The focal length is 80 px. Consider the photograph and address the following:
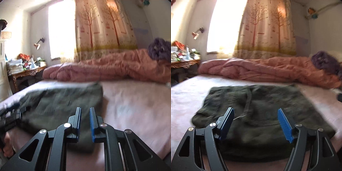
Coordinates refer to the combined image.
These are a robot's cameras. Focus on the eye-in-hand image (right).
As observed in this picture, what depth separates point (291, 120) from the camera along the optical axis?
80 mm

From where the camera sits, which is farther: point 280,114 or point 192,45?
point 192,45

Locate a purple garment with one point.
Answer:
(325, 63)

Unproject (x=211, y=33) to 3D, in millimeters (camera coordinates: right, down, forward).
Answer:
(-883, -1028, 1165)

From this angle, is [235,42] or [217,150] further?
[235,42]

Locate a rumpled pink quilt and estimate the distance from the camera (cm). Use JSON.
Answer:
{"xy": [269, 69], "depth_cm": 61.4}

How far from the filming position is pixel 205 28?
109.8 centimetres

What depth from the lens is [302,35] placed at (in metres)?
1.376

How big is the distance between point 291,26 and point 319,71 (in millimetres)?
1309

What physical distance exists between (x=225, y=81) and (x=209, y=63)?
39.7cm

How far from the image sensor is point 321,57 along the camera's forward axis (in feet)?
2.182

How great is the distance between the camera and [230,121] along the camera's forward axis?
0.091 metres

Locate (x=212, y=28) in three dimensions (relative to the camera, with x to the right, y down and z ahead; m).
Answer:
(-0.873, -1.138, 1.130)

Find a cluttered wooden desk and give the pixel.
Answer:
[179,63]

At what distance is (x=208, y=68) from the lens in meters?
0.771

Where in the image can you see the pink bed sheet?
(177, 102)

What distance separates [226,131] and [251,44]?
1.520 metres

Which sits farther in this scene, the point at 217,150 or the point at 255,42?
the point at 255,42

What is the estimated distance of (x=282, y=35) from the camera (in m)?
1.312

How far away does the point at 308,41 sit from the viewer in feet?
4.686

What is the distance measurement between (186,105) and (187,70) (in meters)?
1.225
